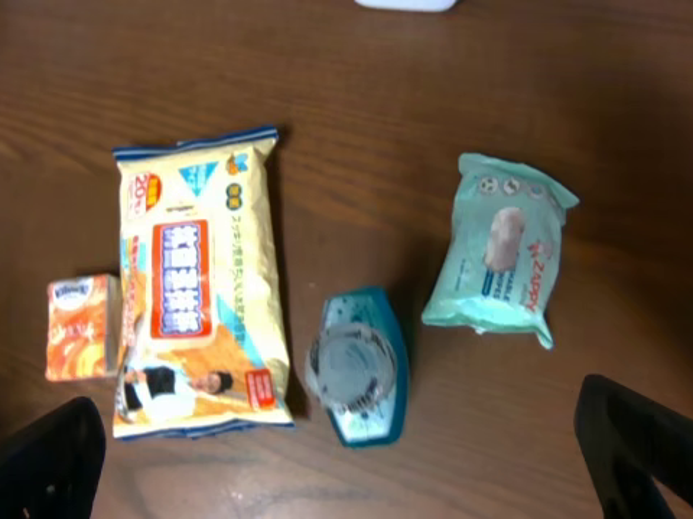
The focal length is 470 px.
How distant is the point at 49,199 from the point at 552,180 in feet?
1.299

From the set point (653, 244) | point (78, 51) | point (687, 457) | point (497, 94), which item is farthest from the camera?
point (78, 51)

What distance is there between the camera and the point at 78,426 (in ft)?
0.266

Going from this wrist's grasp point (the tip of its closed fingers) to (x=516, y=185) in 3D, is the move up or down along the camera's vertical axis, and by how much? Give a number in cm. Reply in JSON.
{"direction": "up", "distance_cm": 8.4}

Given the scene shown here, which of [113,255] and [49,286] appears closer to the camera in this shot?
[49,286]

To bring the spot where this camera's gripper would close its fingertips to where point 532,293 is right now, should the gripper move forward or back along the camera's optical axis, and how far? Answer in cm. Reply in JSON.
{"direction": "forward", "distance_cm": 20.1}

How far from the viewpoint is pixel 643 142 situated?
0.344m

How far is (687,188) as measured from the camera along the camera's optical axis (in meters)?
0.334

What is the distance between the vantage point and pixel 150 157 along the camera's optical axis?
1.170 ft

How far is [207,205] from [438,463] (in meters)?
0.237

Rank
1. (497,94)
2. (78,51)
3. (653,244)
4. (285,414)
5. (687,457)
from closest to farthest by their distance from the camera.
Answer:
(687,457) < (285,414) < (653,244) < (497,94) < (78,51)

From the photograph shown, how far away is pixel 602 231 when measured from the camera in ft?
1.094

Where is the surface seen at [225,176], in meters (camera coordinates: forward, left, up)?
(0.334, 0.087, 0.060)

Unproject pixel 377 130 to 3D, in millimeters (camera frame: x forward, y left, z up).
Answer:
(368, -24, 101)

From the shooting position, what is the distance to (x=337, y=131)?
37.1cm

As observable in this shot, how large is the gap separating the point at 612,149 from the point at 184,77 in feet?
1.139

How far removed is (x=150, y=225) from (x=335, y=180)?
0.462ft

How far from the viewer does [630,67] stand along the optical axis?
0.357 m

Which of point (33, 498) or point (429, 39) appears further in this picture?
point (429, 39)

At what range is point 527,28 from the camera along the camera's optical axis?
373 millimetres

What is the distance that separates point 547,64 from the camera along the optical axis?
365mm

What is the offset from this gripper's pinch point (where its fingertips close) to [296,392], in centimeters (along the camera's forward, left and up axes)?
(23.6, 3.1, -6.0)

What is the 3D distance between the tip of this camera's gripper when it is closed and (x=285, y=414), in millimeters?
223

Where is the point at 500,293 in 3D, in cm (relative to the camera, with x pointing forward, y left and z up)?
(29.9, -9.6, -2.1)

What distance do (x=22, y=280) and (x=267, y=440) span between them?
0.243 metres

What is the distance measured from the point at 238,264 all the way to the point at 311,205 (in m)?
0.075
